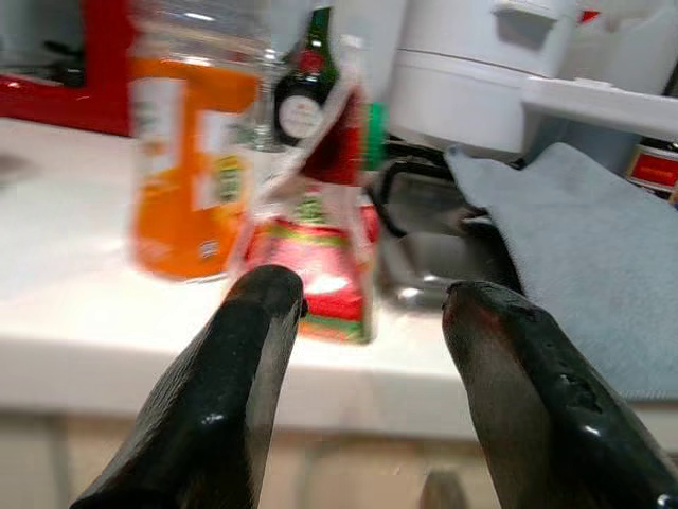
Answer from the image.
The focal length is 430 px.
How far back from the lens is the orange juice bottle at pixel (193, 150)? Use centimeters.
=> 18.2
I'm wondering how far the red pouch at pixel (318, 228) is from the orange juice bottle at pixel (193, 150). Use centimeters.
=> 6.3
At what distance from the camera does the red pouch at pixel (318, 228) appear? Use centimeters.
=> 18.8
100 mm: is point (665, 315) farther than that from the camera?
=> Yes
